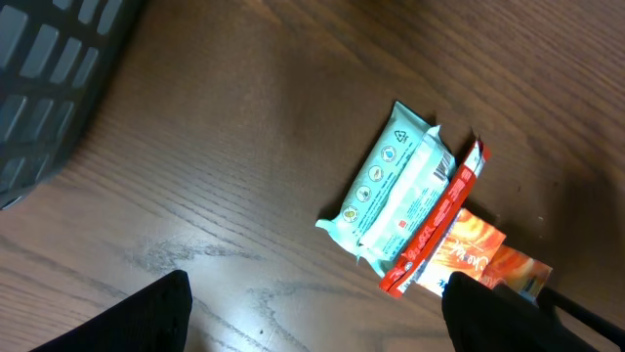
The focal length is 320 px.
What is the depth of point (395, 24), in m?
0.264
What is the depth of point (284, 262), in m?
0.273
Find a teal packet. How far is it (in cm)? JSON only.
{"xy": [400, 184], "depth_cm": 25.3}
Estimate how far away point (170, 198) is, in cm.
25.6
